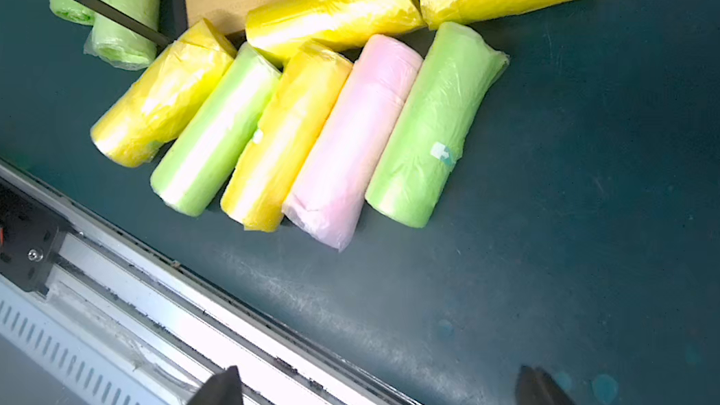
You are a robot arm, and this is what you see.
Q1. Which object has less sideways clearance from the picture's left border, the lime green roll near 463,66 or the outer pink roll near 326,197? Format: JSON
A1. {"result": "the outer pink roll"}

Q2. In a pixel editor, which arrow, right or left, would you hold to drag a marker placed on the outer pink roll near 326,197 over to the lime green roll near 463,66? Format: JSON
A2. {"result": "right"}

